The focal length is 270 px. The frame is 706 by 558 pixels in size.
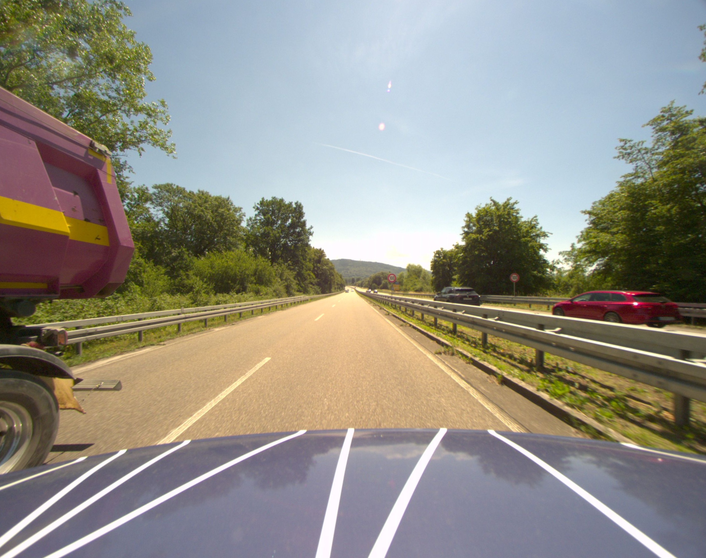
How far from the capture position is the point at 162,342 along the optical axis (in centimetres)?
904

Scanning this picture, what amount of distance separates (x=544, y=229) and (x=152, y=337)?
41310mm

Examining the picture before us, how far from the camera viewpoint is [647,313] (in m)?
9.16

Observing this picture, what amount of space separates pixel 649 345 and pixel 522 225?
1135 inches

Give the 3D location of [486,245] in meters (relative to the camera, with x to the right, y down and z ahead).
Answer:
(14.86, -3.67, 30.93)

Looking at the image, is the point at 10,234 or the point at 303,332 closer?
the point at 10,234

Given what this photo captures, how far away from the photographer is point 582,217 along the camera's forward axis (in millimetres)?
18112

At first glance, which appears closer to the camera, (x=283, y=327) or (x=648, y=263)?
(x=283, y=327)

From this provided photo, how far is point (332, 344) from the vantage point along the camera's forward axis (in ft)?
27.1

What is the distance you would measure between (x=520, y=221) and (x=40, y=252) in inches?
1522

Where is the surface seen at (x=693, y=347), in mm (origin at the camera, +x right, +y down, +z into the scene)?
(9974, 2011, 7987)

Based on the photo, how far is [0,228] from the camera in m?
2.03

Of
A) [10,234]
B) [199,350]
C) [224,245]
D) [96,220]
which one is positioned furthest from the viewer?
[224,245]

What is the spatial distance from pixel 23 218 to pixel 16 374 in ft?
3.98

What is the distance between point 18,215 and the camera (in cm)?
212

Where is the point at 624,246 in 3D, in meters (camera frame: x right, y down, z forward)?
(14.19, -1.63, 14.49)

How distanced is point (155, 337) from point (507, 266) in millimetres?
32315

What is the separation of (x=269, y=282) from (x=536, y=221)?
34.3 metres

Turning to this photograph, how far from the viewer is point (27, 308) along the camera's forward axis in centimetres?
245

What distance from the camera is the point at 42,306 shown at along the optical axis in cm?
254

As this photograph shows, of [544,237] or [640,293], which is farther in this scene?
[544,237]

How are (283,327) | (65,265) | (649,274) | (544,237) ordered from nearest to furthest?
1. (65,265)
2. (283,327)
3. (649,274)
4. (544,237)

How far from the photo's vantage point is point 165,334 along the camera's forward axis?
11978 mm
